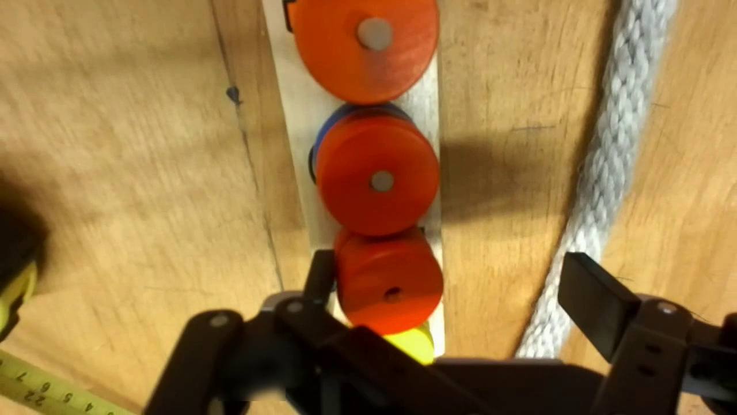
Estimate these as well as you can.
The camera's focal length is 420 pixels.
### Depth reading at point (339, 193)? No need to be exact. Tell me briefly.
The depth at point (339, 193) is 5 inches.

### If I'm looking through this camera, how far away is the pale wooden rack at (299, 86)? No need to be exact. Answer in a sentence.
The pale wooden rack at (299, 86) lies at roughly 6 inches from the camera.

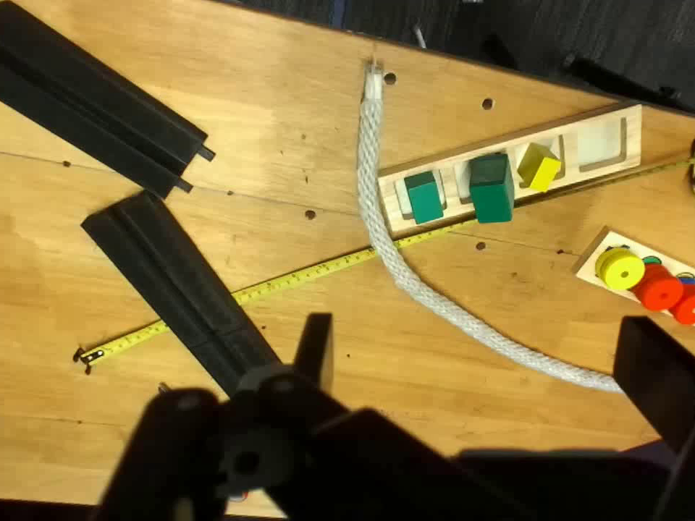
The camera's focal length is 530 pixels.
### Depth reading at point (172, 50)? No need to be exact. Tell me briefly.
The depth at point (172, 50) is 15 inches.

### If I'm looking through this camera, how far away is the wooden tray at (599, 141)? No need to be exact. Answer in a sentence.
The wooden tray at (599, 141) lies at roughly 17 inches from the camera.

